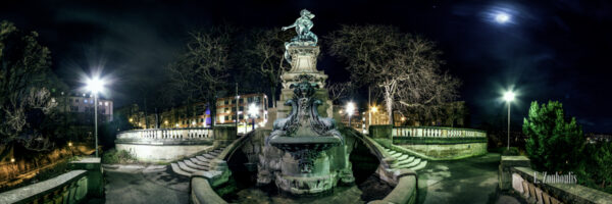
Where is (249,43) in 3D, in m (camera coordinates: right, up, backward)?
(-5.95, 6.16, -27.70)

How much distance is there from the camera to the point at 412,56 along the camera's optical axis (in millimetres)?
22781

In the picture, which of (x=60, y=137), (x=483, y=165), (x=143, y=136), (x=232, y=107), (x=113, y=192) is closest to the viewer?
(x=113, y=192)

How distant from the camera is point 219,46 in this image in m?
25.1

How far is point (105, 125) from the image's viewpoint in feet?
121

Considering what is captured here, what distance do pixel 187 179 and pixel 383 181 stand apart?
340 inches

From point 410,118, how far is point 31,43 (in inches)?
1438

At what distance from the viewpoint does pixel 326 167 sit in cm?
1030

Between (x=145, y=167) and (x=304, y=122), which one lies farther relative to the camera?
(x=145, y=167)

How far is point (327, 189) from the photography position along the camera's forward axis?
1008cm

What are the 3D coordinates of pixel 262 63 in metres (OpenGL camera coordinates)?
(-4.46, 3.94, -27.14)

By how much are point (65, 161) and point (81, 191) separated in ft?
39.5

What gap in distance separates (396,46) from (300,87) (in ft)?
53.9

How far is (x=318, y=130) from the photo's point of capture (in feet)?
36.7

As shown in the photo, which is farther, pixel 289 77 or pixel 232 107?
pixel 232 107

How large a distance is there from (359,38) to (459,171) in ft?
51.9

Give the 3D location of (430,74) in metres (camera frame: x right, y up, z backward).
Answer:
(10.43, 2.26, -22.00)

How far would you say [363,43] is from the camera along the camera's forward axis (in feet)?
80.4

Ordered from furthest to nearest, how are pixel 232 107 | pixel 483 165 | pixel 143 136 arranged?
pixel 232 107 → pixel 143 136 → pixel 483 165

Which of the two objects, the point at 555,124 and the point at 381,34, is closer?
the point at 555,124

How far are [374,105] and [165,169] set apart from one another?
2258 cm

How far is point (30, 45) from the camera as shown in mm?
16016

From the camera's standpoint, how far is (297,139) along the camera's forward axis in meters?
9.25
